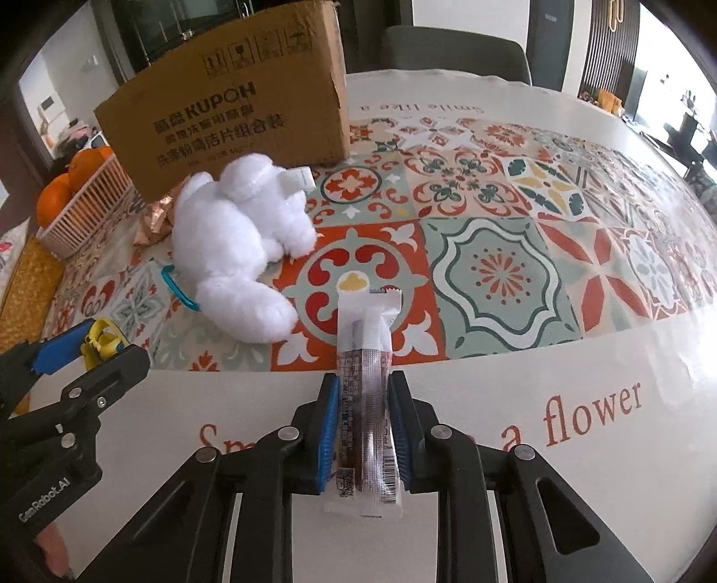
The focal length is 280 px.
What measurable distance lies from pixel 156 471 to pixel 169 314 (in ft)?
0.366

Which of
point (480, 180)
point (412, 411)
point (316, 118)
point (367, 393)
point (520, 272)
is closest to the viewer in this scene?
point (412, 411)

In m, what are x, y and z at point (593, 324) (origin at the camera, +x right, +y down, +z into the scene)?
(0.149, 0.010, 0.132)

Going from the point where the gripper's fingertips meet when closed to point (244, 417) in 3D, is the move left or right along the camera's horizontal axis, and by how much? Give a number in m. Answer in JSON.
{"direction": "left", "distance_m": 0.064}

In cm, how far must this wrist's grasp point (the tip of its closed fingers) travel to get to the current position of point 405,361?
2.4

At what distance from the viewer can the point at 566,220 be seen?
17.4 cm

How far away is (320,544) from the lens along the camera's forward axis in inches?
3.74

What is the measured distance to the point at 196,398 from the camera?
13.6cm

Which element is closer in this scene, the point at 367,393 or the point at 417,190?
the point at 367,393

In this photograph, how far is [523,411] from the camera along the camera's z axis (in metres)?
0.116

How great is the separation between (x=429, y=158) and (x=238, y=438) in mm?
258

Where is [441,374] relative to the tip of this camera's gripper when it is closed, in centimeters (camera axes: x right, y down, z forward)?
(3.8, -0.4, 0.2)

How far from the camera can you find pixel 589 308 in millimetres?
137

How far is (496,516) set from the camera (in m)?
0.091

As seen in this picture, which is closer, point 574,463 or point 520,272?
point 574,463

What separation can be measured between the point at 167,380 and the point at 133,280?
0.121 m

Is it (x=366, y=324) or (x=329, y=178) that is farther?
(x=329, y=178)

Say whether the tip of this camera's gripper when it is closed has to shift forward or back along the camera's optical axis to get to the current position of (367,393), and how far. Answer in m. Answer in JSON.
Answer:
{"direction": "back", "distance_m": 0.022}

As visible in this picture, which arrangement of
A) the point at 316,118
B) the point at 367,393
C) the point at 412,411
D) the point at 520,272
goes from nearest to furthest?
the point at 412,411, the point at 367,393, the point at 520,272, the point at 316,118

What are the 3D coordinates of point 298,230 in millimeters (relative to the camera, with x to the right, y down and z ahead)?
(-38, -47, 156)

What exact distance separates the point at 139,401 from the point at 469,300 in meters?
0.225

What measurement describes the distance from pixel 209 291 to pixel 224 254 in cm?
2.0

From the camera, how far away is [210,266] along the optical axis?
5.05 inches

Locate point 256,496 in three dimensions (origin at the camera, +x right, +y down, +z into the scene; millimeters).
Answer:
(-24, 42, 49)

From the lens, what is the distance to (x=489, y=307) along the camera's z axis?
0.146 metres

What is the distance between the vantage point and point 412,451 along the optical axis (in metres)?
0.069

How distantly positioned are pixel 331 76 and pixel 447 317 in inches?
7.31
